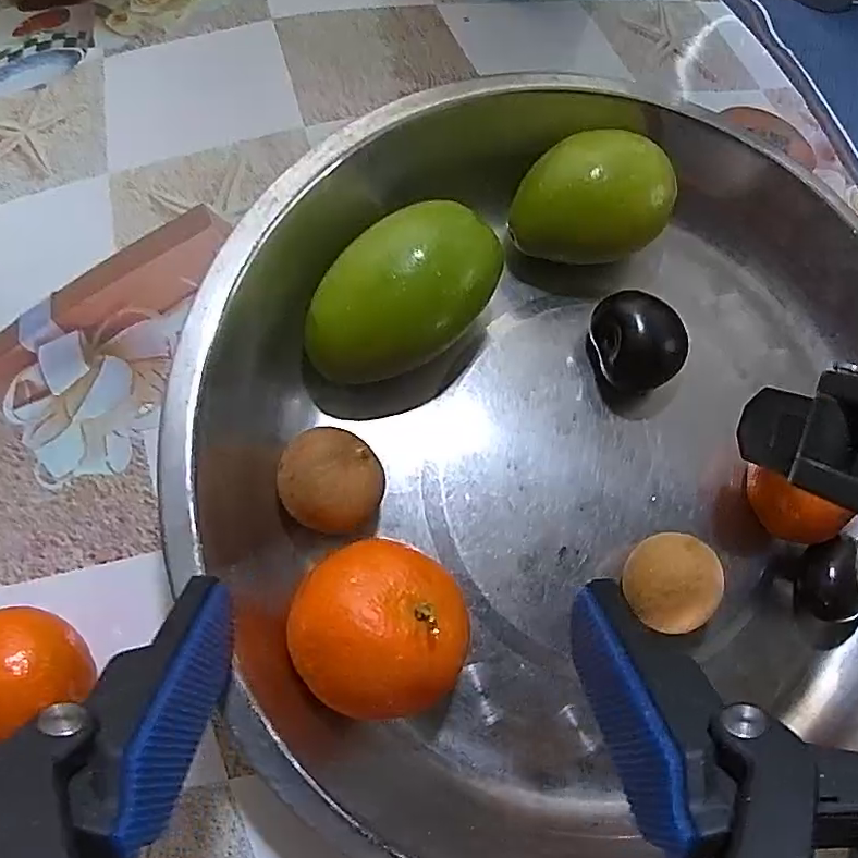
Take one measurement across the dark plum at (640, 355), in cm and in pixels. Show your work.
Physical span ~ 2.8 cm
Opposite edges: (619, 291), (652, 391)
Span in pixels = sqrt((652 - 619)**2 + (391 - 291)**2) = 105 px
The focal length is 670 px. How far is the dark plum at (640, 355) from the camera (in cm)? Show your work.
Distance = focal length * physical span / span in pixels = 670 * 2.8 / 105 = 17.9 cm
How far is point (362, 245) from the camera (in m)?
0.160
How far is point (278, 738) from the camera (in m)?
0.119
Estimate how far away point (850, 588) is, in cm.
15.1
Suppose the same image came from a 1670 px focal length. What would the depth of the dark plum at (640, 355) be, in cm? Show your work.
Distance = focal length * physical span / span in pixels = 1670 * 2.8 / 105 = 44.5 cm
